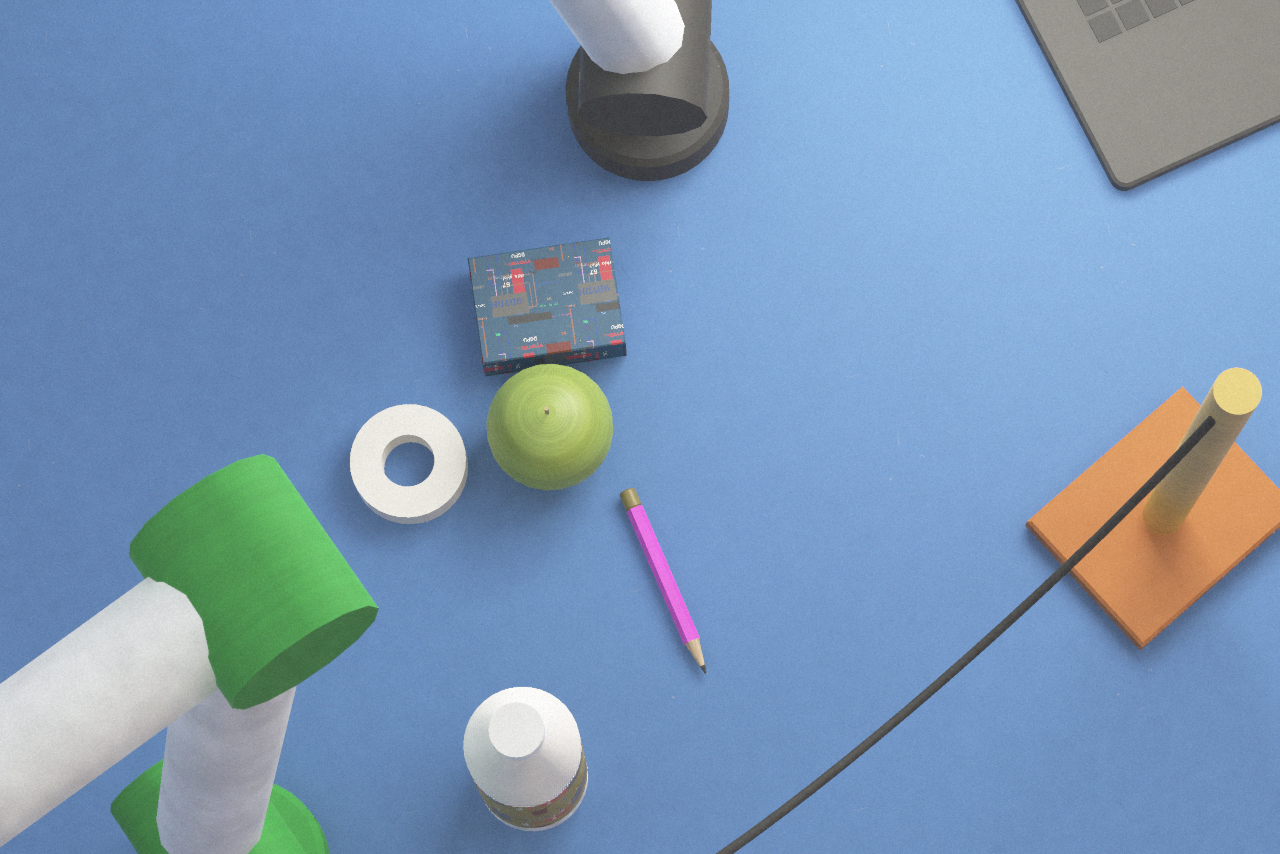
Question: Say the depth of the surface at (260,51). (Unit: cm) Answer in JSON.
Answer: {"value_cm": 210}

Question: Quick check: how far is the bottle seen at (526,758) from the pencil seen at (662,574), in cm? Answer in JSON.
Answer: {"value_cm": 22}

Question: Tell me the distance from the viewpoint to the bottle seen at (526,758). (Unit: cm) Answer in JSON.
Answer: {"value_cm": 182}

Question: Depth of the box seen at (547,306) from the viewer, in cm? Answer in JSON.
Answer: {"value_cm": 203}

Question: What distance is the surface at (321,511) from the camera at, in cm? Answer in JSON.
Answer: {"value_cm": 203}

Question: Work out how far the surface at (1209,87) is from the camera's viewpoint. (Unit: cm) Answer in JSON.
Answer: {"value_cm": 207}

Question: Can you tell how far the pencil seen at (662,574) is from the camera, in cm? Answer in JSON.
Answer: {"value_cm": 201}

